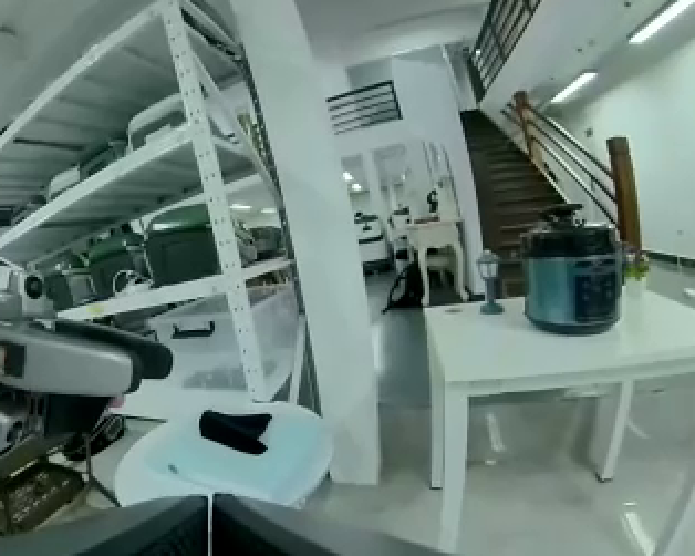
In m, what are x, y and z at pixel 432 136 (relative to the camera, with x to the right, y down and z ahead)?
(0.908, -1.424, 3.545)

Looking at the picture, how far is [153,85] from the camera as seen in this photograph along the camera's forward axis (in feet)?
3.810

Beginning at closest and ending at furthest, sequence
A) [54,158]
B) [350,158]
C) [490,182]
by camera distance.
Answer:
[54,158] < [490,182] < [350,158]

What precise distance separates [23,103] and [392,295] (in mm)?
3723

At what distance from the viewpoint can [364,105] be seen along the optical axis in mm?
6967

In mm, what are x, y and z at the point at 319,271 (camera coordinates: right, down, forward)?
(-102, -26, 1295)

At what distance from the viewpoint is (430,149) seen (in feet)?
12.184

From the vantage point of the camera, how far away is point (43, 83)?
5.330 feet

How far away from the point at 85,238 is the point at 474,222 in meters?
3.034

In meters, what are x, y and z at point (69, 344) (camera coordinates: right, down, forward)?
(-0.142, 0.031, 0.131)

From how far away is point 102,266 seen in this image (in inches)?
42.65

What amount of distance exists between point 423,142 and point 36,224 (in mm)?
4343

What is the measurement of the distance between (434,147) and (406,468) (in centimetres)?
307.7

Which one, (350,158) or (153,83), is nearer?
(153,83)

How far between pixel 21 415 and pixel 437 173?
12.325 ft

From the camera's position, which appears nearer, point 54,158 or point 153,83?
point 153,83

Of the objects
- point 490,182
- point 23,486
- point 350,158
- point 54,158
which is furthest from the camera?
point 350,158

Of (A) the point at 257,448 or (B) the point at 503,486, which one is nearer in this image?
(A) the point at 257,448

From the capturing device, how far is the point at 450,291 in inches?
150.39

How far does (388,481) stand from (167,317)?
119.7 cm

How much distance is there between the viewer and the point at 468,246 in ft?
10.712

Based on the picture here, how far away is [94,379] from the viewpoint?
5.23 inches

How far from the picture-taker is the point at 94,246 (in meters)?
1.098
